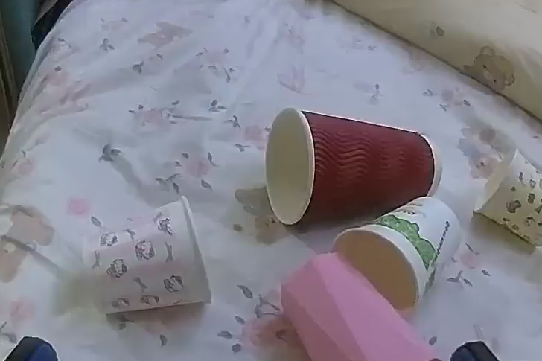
I'd like to know the width of the cartoon-print cup near 139,266. Use cm.
=> 6.9 cm
How far are the cartoon-print cup near 139,266 and the dark red ribbed cup near 330,169 from each other? Use cm.
=> 14.3 cm
which is nearer, the cartoon-print cup near 139,266 or the dark red ribbed cup near 330,169
=> the cartoon-print cup
